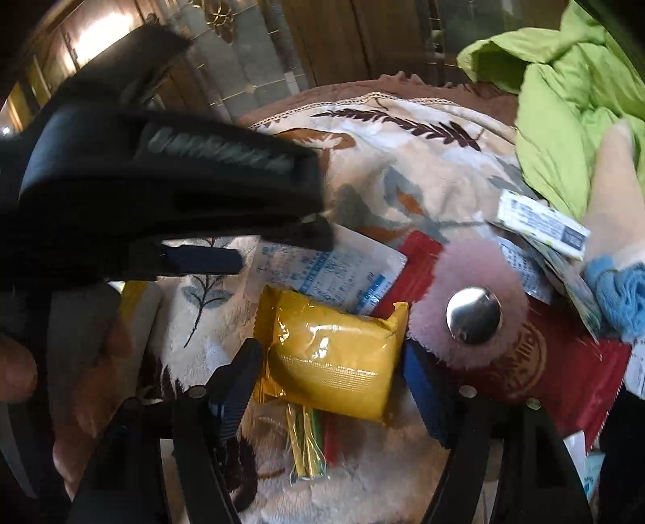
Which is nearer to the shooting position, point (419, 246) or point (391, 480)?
point (391, 480)

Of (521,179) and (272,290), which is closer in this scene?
(272,290)

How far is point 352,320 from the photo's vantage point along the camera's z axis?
10.7cm

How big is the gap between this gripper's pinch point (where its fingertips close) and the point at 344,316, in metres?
0.029

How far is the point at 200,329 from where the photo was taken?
0.172 m

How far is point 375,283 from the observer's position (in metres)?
0.141

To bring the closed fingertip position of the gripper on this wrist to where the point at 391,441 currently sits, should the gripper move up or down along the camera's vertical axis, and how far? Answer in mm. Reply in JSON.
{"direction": "down", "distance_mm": 51}

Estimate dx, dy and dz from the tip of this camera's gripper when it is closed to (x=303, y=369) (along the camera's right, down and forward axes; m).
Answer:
(-0.013, 0.006, -0.021)

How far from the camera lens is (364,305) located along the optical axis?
138 millimetres

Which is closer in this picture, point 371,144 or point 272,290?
point 272,290

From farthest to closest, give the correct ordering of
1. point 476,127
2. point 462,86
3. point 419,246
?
point 462,86, point 476,127, point 419,246

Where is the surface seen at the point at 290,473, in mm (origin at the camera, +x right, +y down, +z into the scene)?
(-22, 112, 108)

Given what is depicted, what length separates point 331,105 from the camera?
320mm

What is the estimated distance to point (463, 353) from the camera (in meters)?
0.086

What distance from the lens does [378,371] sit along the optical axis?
0.326 feet

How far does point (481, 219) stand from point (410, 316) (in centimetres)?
11.3

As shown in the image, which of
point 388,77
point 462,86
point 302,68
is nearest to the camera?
point 462,86

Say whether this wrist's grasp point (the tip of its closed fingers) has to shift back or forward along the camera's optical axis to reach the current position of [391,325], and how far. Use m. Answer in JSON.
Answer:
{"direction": "back", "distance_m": 0.026}

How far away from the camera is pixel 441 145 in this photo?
22.1 centimetres

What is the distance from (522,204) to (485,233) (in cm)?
4.7

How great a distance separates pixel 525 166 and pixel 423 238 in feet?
0.555

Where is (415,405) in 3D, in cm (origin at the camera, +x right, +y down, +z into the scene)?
(4.7, 7.0, 11.6)

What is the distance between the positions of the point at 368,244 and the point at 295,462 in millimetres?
130

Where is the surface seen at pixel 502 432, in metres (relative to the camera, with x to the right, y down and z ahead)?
(0.058, 0.052, 0.055)

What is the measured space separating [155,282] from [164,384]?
0.306ft

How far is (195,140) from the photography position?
0.115 ft
